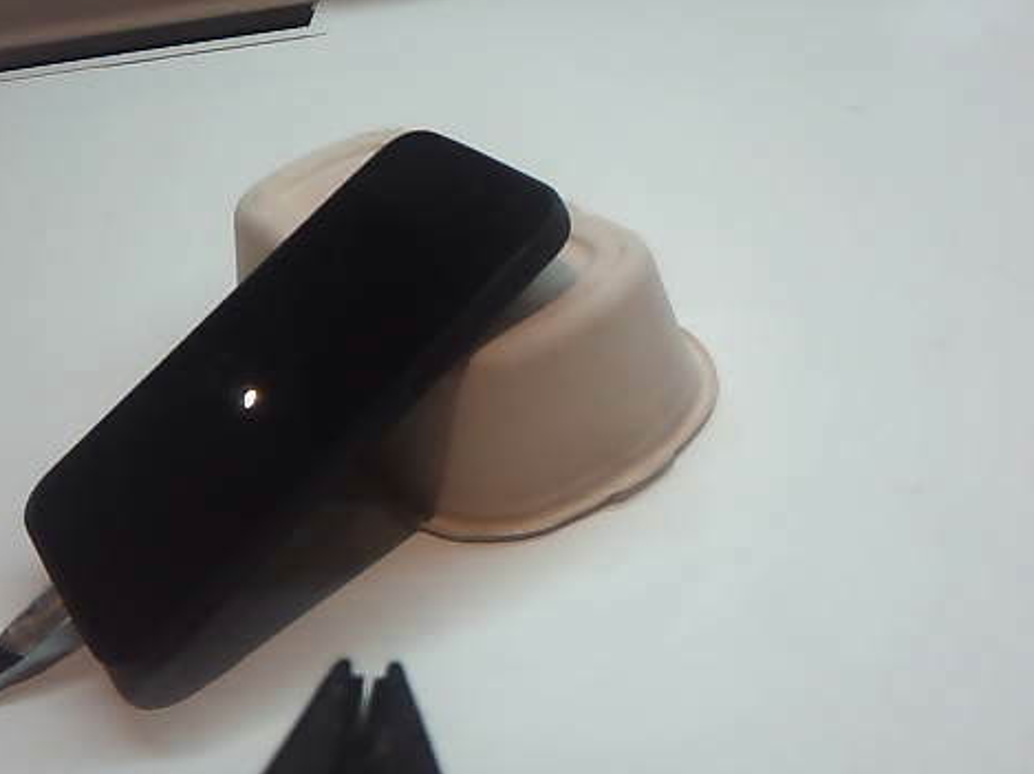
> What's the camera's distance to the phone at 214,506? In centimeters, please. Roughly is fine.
Somewhere near 25 centimeters.
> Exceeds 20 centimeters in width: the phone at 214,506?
no
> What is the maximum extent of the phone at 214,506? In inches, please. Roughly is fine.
That's around 6 inches.
